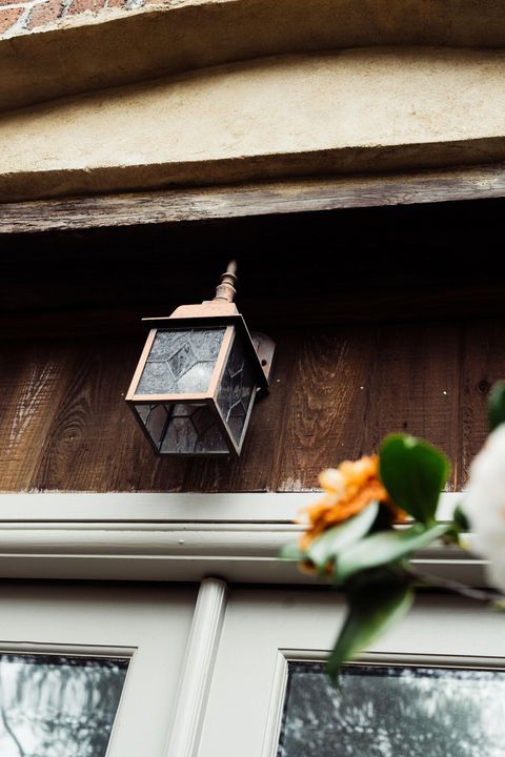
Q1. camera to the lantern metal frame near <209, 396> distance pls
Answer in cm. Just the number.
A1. 187.2

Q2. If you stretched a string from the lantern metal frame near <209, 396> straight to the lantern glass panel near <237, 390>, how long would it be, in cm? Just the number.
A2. 12.9

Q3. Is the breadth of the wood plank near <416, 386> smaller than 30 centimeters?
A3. Yes

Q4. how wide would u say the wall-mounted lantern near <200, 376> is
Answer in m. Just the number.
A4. 0.201

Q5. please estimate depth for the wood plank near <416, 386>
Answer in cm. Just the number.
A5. 203.9

